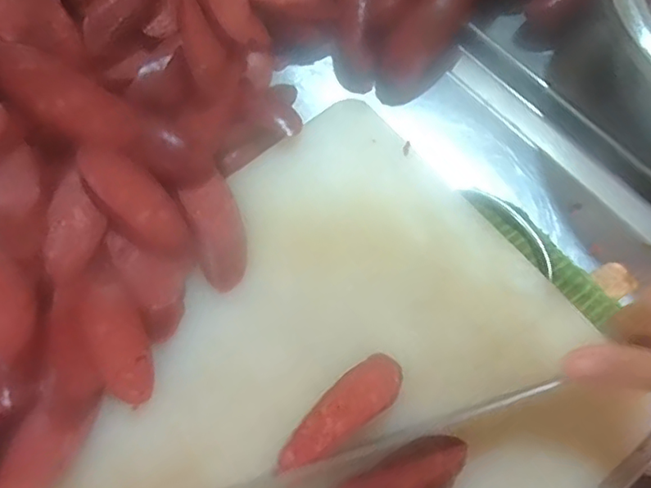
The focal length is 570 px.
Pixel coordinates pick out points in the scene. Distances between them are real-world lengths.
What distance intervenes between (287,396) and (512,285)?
158mm

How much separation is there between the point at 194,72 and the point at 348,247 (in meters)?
0.163

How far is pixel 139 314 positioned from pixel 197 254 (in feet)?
0.175

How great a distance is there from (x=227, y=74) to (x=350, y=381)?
0.231m

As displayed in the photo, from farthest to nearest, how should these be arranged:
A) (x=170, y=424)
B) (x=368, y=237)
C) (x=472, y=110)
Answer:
(x=472, y=110)
(x=368, y=237)
(x=170, y=424)

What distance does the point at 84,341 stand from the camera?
339 mm

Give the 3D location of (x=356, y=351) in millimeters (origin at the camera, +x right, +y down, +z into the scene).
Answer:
(19, 67, 354)

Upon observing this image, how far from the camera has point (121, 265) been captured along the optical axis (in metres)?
0.353

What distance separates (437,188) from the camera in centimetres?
39.1

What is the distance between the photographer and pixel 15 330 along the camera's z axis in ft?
1.073

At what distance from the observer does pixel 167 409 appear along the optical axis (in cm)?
34.2

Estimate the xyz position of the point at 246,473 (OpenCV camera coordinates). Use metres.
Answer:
(-0.044, 0.129, 0.319)

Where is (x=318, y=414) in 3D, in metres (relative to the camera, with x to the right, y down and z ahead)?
(-0.004, 0.098, 0.326)

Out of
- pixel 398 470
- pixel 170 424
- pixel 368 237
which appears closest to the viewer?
pixel 398 470

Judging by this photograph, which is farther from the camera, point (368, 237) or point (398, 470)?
point (368, 237)

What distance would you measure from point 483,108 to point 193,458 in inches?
12.36

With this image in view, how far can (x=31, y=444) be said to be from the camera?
12.79 inches

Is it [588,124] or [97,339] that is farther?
[588,124]

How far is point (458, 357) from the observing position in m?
0.349

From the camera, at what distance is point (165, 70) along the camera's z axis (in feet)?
1.268

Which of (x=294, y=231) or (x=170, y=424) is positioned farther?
(x=294, y=231)

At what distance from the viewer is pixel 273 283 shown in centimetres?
37.5

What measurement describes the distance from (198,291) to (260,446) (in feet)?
0.346
